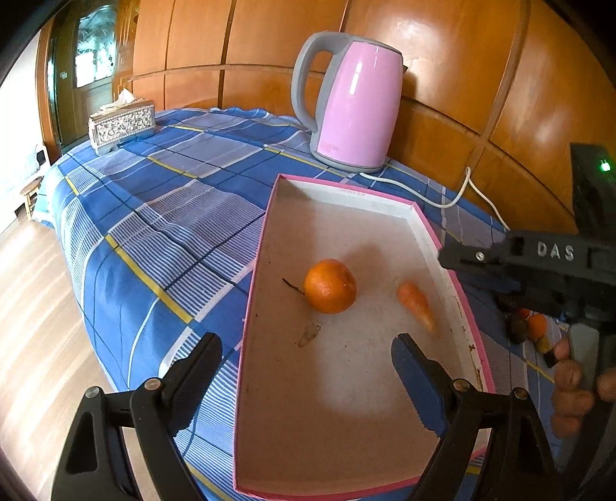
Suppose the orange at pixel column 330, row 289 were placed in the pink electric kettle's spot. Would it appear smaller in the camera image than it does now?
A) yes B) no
A
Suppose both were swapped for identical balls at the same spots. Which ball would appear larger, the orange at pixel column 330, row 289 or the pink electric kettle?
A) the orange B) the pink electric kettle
A
